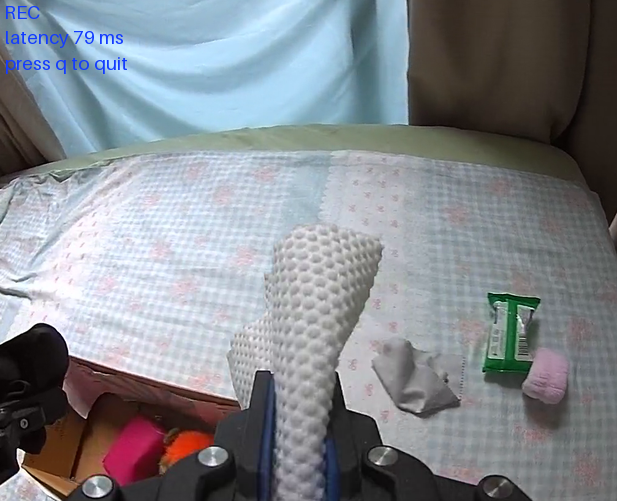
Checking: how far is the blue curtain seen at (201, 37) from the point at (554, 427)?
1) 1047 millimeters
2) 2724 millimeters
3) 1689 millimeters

1

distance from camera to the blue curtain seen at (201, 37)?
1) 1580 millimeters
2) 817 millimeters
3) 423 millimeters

2

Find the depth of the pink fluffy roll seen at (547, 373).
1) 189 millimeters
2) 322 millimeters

2

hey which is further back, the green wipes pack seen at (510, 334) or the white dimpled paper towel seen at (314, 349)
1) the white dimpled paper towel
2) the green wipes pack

2

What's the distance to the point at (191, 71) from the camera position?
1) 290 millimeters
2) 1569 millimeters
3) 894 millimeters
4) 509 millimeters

3

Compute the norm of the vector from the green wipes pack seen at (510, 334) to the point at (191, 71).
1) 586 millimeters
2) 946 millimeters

2

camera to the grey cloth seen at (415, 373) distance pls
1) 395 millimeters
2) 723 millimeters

1

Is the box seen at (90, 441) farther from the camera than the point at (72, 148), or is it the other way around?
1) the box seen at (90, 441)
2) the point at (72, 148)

2

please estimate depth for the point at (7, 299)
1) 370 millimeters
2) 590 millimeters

2

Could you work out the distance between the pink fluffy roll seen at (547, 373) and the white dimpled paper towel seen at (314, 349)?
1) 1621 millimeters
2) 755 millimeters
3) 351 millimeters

3

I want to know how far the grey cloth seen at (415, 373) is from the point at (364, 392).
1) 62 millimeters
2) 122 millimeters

1

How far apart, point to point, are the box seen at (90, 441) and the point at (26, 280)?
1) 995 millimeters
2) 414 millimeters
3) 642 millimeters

2

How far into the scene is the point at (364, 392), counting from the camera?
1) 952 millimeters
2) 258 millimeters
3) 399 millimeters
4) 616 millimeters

3

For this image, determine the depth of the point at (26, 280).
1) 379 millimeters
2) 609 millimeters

2

